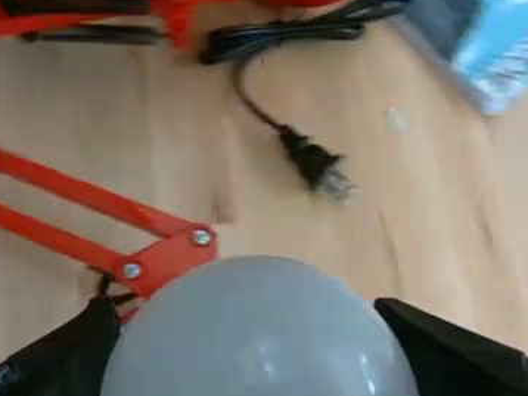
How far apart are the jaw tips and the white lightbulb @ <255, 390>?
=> I estimate 1.4 in.
